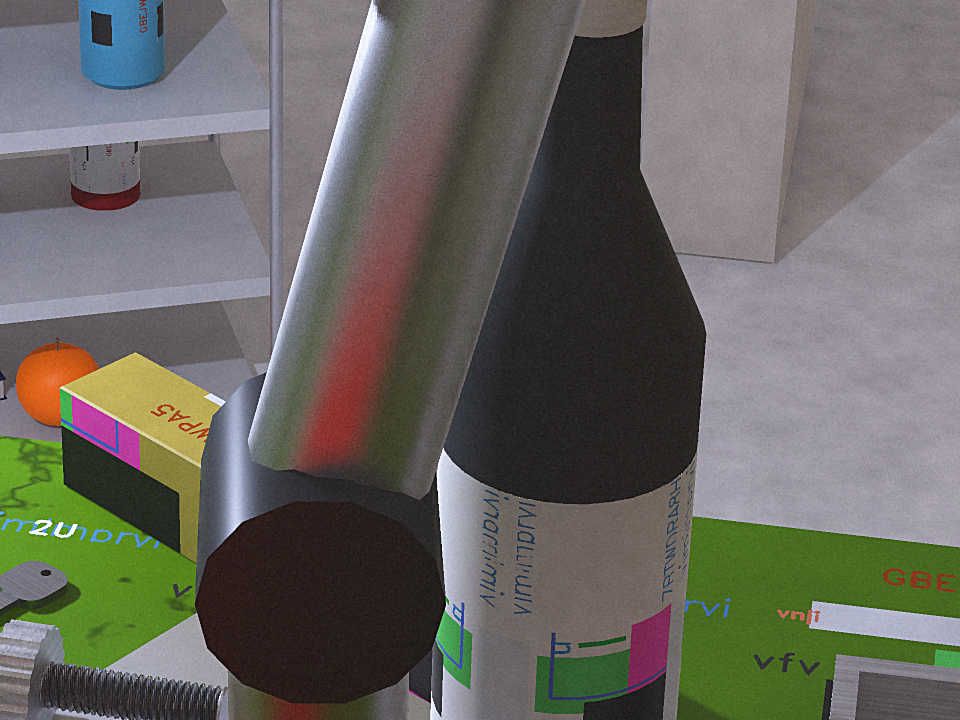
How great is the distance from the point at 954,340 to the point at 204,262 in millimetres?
664

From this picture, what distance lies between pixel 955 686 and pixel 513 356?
20.5cm

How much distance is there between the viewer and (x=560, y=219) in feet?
2.827

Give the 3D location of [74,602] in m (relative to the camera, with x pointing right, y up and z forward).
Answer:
(-0.142, -0.085, 1.098)

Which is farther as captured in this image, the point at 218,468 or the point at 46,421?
the point at 46,421

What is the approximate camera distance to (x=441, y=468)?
91.4cm

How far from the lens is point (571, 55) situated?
84.2 centimetres

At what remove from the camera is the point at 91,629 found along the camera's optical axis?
3.557 ft

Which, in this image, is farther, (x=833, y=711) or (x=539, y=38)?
(x=833, y=711)

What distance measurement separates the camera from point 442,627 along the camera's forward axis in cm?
93.6

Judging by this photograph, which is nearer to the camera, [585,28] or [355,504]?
[355,504]

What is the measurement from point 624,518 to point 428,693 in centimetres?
18.3

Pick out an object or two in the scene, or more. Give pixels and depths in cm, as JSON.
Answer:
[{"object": "key", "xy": [31, 586], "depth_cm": 109.9}]

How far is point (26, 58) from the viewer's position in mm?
2368

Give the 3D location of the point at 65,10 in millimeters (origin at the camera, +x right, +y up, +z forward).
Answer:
(-324, 273, 2446)

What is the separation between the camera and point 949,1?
325.8 centimetres

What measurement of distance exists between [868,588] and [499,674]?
0.790 feet

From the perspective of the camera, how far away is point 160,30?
2.318 m
